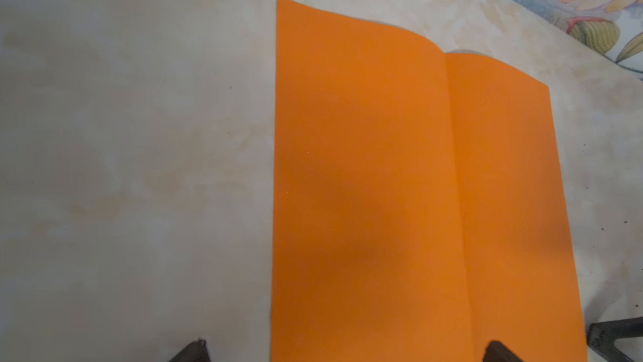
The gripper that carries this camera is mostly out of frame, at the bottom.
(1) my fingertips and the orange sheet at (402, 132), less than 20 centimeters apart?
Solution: yes
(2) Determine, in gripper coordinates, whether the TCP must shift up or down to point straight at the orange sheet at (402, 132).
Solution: up
